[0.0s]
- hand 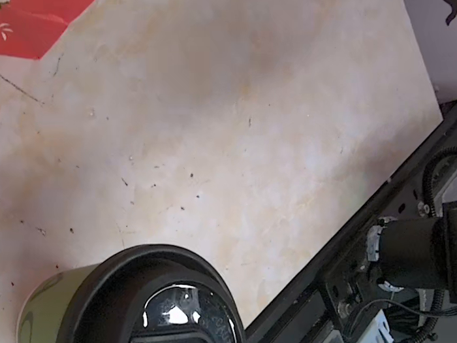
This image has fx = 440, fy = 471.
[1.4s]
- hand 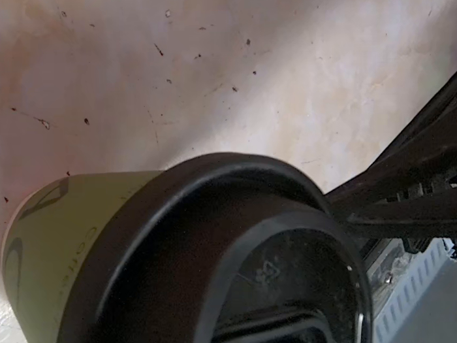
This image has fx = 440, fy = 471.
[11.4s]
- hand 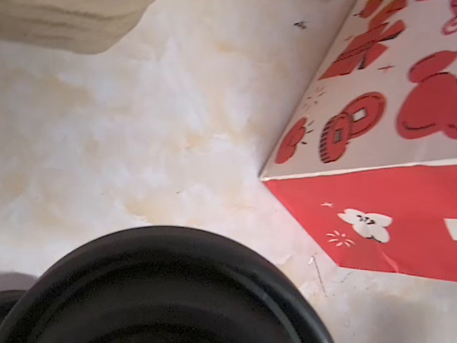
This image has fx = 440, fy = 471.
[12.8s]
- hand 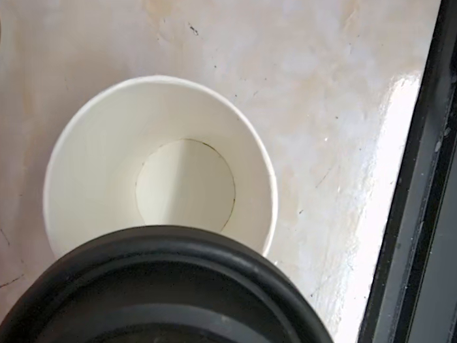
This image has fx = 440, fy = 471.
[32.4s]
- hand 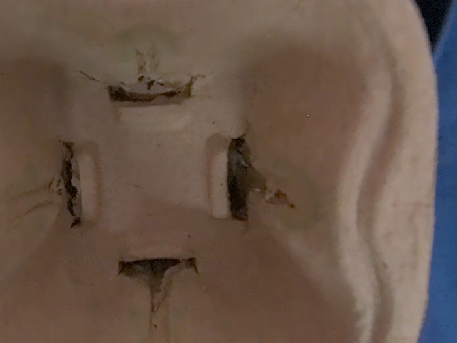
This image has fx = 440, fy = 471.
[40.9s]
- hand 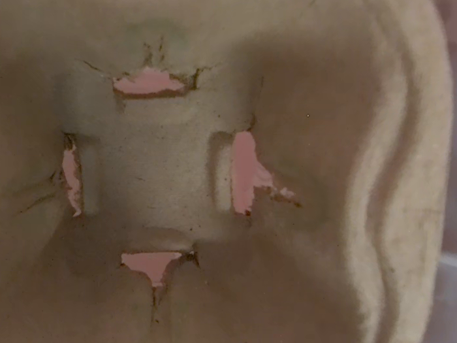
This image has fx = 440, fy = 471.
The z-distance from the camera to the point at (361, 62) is 3.3 inches.
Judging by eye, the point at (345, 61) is 3.4 inches from the camera.
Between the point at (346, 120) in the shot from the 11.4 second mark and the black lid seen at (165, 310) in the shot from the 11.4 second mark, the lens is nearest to the black lid seen at (165, 310) in the shot from the 11.4 second mark.
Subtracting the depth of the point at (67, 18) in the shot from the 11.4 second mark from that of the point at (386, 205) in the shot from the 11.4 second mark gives 4.4 inches.
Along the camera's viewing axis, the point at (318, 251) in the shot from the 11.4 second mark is 14.7 inches out.
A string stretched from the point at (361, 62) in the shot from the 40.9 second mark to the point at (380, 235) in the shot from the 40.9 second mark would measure 1.1 inches.
